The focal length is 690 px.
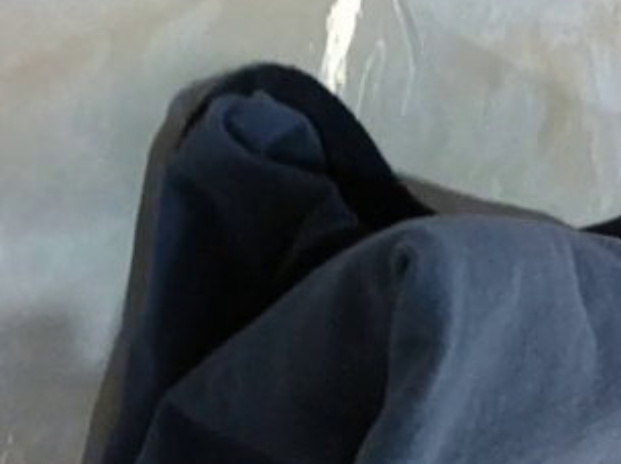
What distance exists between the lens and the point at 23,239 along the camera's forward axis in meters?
0.116

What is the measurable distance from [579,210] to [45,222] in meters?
0.165

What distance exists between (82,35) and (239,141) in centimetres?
3.5

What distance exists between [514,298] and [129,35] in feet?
0.273

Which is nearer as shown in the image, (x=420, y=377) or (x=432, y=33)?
(x=420, y=377)

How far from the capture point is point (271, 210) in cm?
13.2

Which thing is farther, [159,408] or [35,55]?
[159,408]

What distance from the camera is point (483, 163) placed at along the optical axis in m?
0.178

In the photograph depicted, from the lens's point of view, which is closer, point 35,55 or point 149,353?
point 35,55

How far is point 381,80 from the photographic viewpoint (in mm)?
150

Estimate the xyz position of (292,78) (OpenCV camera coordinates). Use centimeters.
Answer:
(-0.4, -3.0, 13.5)

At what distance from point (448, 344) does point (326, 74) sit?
0.064 m

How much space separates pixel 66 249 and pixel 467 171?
10.2cm

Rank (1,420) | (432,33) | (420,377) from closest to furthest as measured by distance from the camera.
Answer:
(420,377)
(1,420)
(432,33)

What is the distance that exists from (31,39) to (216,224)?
0.049 meters

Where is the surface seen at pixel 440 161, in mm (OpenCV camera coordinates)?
(32, -17, 168)

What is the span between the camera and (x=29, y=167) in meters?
0.112

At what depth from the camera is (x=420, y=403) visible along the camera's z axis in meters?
0.102

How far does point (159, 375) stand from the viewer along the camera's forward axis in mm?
132

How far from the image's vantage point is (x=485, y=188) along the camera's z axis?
18.1 centimetres

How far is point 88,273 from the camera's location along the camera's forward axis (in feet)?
0.412

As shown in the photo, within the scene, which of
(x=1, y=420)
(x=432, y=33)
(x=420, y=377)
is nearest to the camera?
(x=420, y=377)

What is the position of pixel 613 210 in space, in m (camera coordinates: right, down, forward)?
(0.106, -0.008, 0.226)
